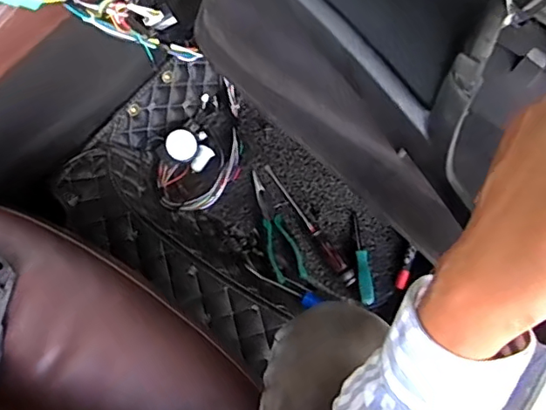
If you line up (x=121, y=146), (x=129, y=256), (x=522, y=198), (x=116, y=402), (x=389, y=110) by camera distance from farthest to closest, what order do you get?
(x=121, y=146)
(x=129, y=256)
(x=116, y=402)
(x=389, y=110)
(x=522, y=198)

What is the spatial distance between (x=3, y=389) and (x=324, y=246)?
490 millimetres

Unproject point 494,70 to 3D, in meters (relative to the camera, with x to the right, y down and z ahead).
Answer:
(0.253, -0.154, 0.612)

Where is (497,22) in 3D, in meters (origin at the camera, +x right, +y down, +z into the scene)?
(0.127, -0.103, 0.303)

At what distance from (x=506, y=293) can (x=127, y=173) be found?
0.682m

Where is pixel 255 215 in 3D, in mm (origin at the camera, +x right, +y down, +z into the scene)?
(-29, 18, 868)

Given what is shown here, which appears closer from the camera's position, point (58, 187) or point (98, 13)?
point (98, 13)

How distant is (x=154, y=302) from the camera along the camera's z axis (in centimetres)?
54.6

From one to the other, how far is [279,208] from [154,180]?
0.676 feet

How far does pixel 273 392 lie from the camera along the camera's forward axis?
42.7 centimetres

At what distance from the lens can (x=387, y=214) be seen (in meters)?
0.623

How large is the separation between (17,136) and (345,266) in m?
0.516

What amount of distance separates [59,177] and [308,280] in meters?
0.401

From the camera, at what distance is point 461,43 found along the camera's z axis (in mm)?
354

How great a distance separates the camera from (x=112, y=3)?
54.7 cm

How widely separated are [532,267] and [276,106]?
46.6 centimetres

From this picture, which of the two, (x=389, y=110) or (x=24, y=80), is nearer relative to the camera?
(x=389, y=110)

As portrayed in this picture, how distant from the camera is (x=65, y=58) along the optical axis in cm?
77.7

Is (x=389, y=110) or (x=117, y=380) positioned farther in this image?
(x=117, y=380)

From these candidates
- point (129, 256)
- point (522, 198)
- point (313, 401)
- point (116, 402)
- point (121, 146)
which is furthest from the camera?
point (121, 146)

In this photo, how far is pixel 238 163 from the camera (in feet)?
2.911

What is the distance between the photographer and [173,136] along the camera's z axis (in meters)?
0.862

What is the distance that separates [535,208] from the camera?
21.2 cm
